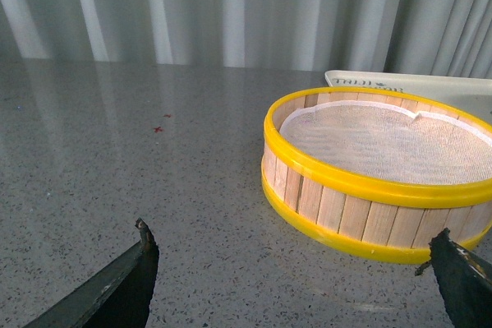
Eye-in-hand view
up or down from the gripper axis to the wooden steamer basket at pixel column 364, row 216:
down
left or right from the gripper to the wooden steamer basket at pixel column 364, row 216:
right
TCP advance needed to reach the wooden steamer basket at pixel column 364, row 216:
10 cm
